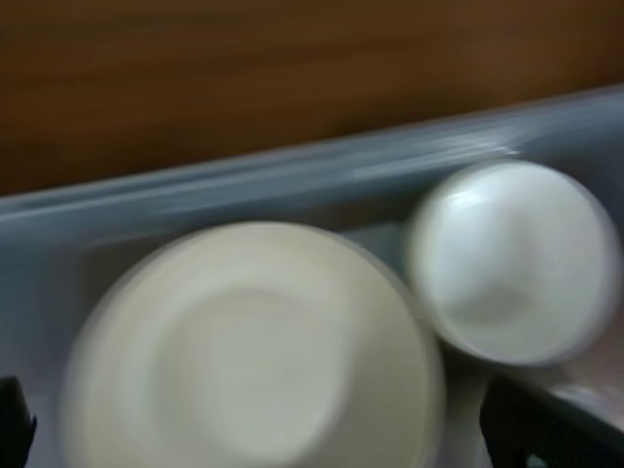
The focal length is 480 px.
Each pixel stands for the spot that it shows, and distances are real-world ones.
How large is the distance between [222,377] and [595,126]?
265 millimetres

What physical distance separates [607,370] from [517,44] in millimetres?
257

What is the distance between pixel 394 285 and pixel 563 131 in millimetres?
129

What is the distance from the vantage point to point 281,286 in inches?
11.99

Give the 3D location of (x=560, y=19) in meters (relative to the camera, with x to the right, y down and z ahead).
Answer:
(0.190, -0.166, 0.387)

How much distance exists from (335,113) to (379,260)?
111 millimetres

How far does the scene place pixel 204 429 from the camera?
0.981ft

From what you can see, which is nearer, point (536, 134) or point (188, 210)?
point (188, 210)

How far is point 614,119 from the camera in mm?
275

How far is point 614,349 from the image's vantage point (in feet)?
1.27

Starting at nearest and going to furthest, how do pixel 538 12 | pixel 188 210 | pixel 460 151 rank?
pixel 188 210, pixel 460 151, pixel 538 12

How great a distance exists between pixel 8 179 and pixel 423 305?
28.6 centimetres

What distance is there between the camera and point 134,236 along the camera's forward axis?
31.7 cm

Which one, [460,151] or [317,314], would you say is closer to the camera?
[460,151]

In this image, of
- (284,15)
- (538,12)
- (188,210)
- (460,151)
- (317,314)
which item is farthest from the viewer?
(538,12)

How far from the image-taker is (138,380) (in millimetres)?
286

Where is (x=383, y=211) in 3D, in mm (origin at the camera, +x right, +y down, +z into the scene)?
(51, -16, 352)

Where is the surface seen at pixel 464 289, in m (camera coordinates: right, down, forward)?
(0.103, 0.038, 0.339)

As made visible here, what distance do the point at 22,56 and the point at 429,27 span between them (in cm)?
29.6

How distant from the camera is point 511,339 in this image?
1.024 feet

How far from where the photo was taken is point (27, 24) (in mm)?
312

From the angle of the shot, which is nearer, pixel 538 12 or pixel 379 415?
pixel 379 415

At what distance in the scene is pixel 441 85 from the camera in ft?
1.20
